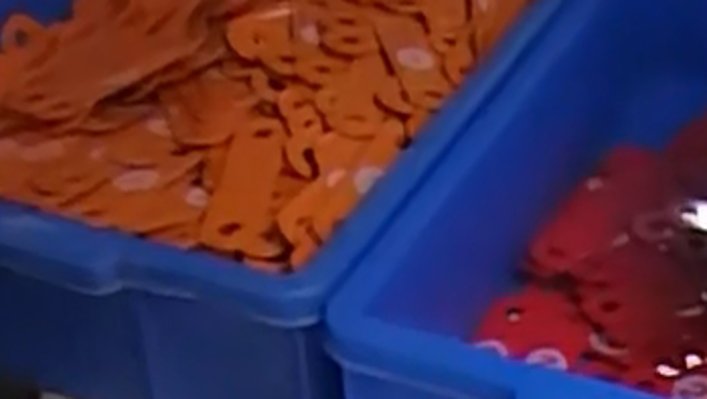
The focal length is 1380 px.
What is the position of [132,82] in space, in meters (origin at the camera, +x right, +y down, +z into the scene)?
(-0.104, -0.055, 0.678)

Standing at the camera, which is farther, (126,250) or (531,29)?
(531,29)

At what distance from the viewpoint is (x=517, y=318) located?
1.981 ft

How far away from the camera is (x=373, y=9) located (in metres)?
0.704

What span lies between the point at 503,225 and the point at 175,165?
0.146 meters

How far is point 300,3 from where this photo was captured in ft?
2.388

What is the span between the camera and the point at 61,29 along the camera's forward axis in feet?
2.309

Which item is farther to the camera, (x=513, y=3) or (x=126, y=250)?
(x=513, y=3)

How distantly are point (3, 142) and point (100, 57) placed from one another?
0.075 metres

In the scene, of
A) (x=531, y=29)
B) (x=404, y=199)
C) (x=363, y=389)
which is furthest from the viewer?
(x=531, y=29)

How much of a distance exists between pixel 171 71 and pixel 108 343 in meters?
0.179

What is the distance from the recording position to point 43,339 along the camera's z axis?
0.562 meters

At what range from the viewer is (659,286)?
60.4cm

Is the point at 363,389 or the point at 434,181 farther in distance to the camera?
the point at 434,181

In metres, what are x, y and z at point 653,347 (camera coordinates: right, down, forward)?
(0.129, 0.064, 0.586)

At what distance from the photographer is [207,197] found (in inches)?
23.19

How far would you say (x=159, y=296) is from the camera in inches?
19.84

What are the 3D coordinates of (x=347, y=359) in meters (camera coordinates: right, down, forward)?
(-0.002, 0.054, 0.470)

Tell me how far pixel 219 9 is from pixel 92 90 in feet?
0.312

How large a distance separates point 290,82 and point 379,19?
69 mm

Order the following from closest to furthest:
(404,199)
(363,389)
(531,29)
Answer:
(363,389) → (404,199) → (531,29)

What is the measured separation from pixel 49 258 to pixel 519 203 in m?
0.206

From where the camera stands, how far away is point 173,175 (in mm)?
611
